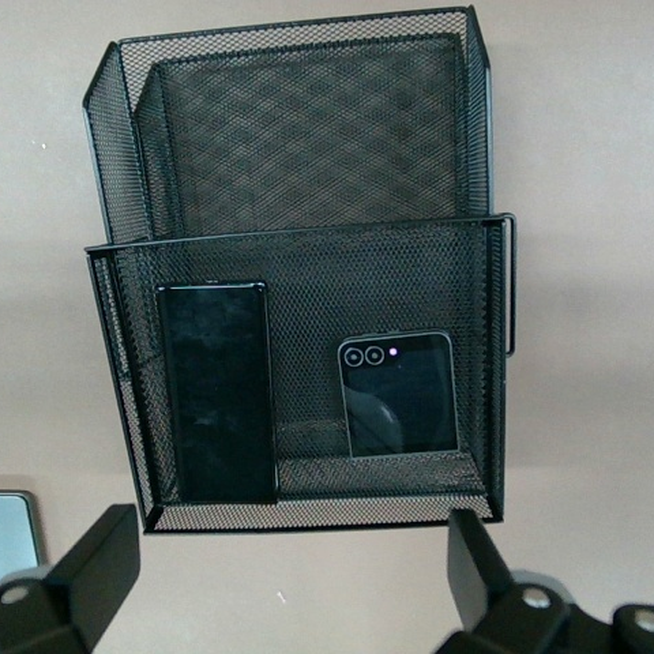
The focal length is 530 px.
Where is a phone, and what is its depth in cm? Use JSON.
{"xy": [215, 323], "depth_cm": 34.2}
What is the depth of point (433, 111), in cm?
42.6
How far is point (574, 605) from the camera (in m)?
0.107
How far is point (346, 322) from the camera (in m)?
0.470
